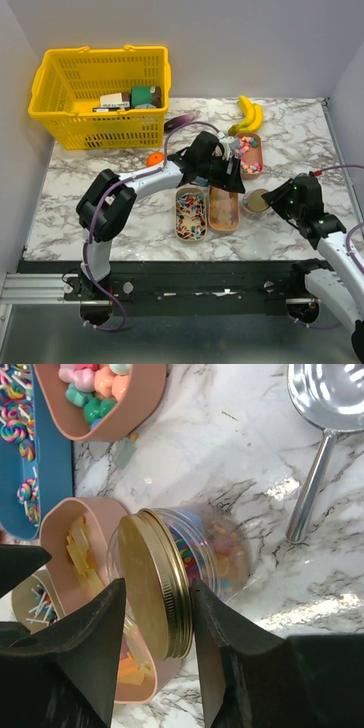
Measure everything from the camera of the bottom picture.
**Question:** From the jaws, how far left or right is the shiny steel scoop near 347,398? Answer in centimeters.
**Answer:** Right: 9.3 centimetres.

**Question:** Along the gripper's forward direction, how far do the fingertips have left to the shiny steel scoop near 347,398? Answer in centimeters.
**Answer:** About 6.7 centimetres.

**Question:** Compute the distance from the fingertips to the round gold metal lid near 151,565. Answer in centimeters.
**Answer:** About 1.7 centimetres.

